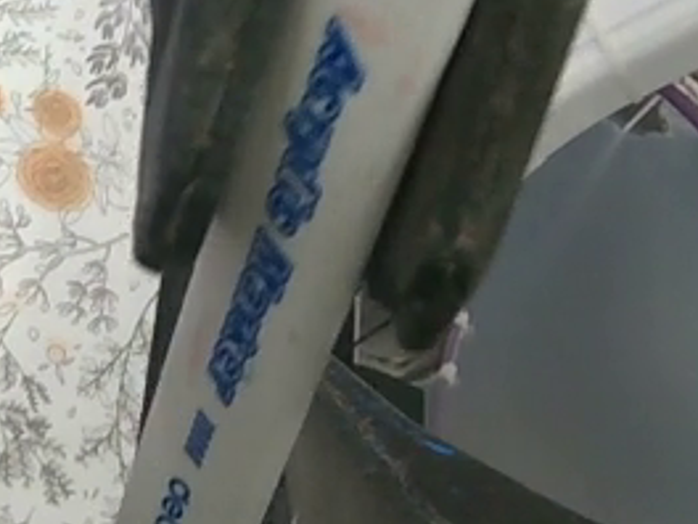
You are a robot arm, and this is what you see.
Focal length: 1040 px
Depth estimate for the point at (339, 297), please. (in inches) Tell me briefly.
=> Somewhere near 3.2 in.
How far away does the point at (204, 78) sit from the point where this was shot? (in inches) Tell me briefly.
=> Around 2.7 in.
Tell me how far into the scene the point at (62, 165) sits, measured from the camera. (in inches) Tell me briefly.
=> I'd estimate 20.1 in.
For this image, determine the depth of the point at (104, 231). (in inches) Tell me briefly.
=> I'd estimate 19.9 in.
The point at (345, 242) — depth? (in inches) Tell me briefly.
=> Looks like 3.0 in.
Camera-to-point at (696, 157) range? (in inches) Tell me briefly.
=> Around 33.0 in.
